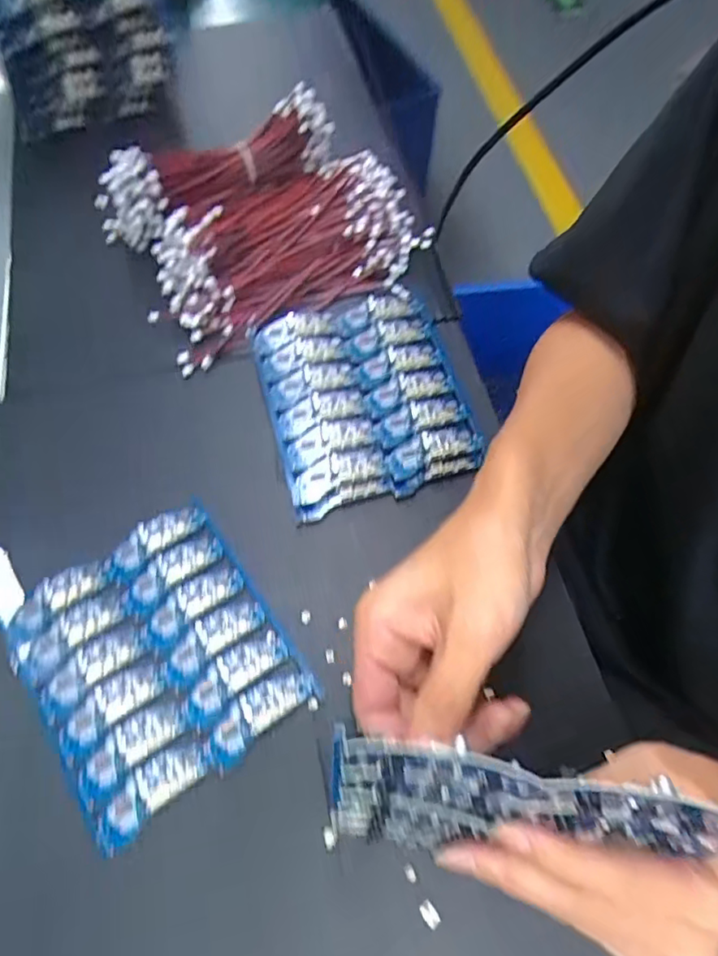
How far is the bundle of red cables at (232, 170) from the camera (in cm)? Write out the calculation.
Opposite edges: (95, 208), (332, 122)
Actual size ≈ 21.0 cm
Apparent size = sqrt((332 - 95)^2 + (208 - 122)^2) = 252 px
Focal length ≈ 590 px
Distance from the camera = focal length * actual size / apparent size = 590 * 21.0 / 252 = 49.2 cm
